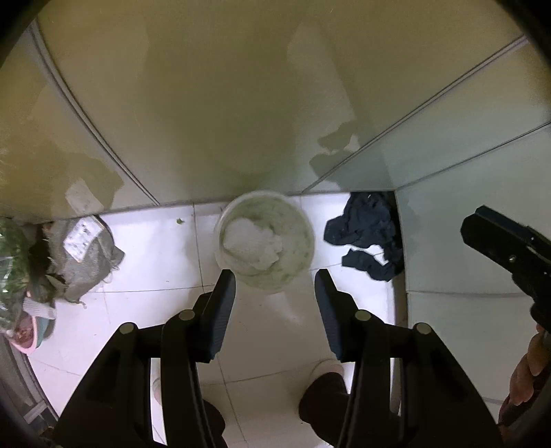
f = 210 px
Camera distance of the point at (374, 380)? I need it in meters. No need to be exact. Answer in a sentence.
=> The distance between the lens and the point at (374, 380) is 0.04 m.
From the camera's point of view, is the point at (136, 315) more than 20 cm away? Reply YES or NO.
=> YES
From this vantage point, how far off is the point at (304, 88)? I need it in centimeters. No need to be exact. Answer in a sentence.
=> The point at (304, 88) appears at a camera distance of 16 cm.
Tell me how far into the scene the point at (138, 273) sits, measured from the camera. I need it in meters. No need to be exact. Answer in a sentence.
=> In camera coordinates, the point at (138, 273) has a depth of 0.41 m.
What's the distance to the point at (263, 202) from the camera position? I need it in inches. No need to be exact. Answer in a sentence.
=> The z-distance from the camera to the point at (263, 202) is 16 in.
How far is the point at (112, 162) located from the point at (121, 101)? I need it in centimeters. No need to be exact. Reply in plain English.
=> Straight-line distance, the point at (112, 162) to the point at (121, 101): 13 cm.
